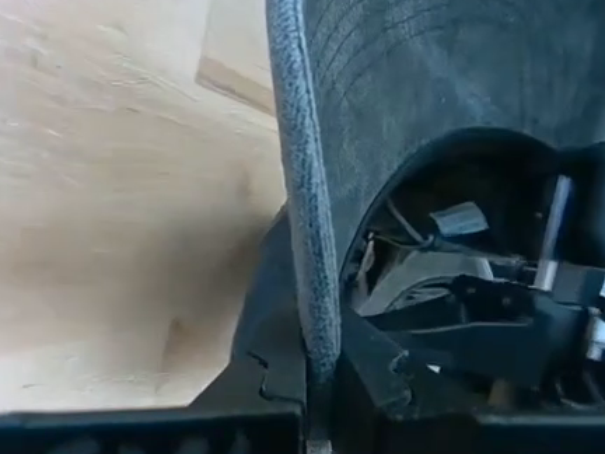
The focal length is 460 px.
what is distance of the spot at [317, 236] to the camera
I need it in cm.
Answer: ~7.5 cm
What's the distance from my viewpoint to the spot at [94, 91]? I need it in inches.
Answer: ~4.4 in
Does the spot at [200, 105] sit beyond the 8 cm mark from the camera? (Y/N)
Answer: Y
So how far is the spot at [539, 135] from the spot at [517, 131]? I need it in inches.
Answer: ~0.3 in
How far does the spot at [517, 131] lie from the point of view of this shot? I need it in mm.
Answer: ~159 mm
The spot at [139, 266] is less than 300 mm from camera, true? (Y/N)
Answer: Y
